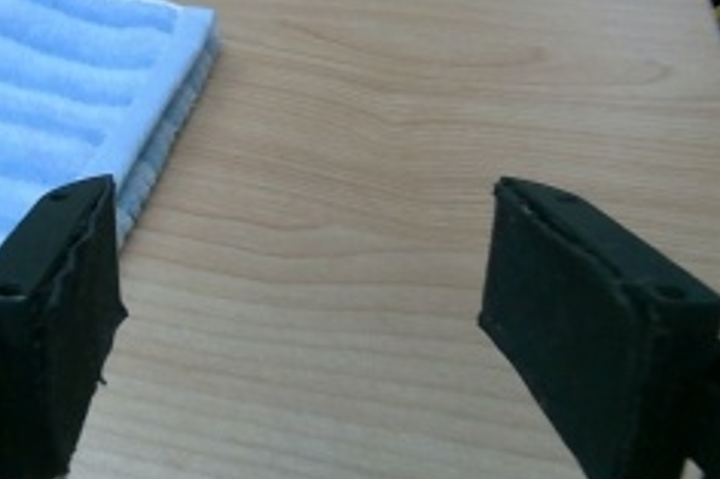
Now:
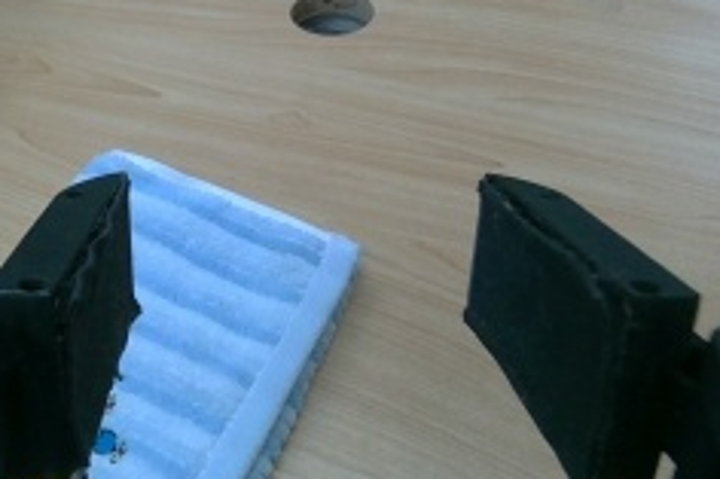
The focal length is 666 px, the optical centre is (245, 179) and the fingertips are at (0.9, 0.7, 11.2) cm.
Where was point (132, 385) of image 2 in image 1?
out of view
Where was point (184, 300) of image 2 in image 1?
[28, 82]
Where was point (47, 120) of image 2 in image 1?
out of view
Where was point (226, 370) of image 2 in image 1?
[74, 132]
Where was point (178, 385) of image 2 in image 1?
[21, 153]
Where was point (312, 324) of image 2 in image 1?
[166, 81]
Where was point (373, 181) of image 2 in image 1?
out of view
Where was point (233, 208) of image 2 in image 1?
out of view
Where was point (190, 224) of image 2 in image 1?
[32, 13]
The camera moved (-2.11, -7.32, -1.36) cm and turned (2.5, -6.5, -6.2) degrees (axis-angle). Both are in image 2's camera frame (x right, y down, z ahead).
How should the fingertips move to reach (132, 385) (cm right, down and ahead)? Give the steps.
In image 1: out of view, so can't triangulate
Depth by eye ~ 22.1 cm
Right of the camera = (x - centre x) * depth / focal length = (132 - 245) * 22.1 / 666 = -3.7 cm
Down from the camera = (y - centre y) * depth / focal length = (385 - 179) * 22.1 / 666 = 6.8 cm
From the fingertips = (right, down, depth) - fingertips = (-3.7, 6.8, 22.1) - (0.9, 0.7, 11.2) = (-4.6, 6.1, 10.9) cm
Between the fingers? no
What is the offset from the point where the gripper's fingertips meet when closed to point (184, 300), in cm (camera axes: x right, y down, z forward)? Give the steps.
In image 1: (28, 82)
Lens distortion: small
Without the rotation = (28, 82) rotated by (-2.5, 6.5, 6.2) degrees = (119, 96)
Shift in y = 96 - 300 = -204 px
Pixels from centre = 96 - 179 = -83 px
Depth = (focal length * move down - pixels from centre * move ahead) / shift = (666 * (-7.32) - (-83) * (-1.36)) / (-204) = (-4875.12 - 112.88) / (-204) = -4988 / (-204) = 24.5 cm
Right of the camera = (x - centre x) * depth / focal length = (184 - 245) * 24.5 / 666 = -2.2 cm
Down from the camera = (y - centre y) * depth / focal length = (300 - 179) * 24.5 / 666 = 4.5 cm
From the fingertips = (right, down, depth) - fingertips = (-2.2, 4.5, 24.5) - (0.9, 0.7, 11.2) = (-3.1, 3.8, 13.3) cm
Between the fingers? no
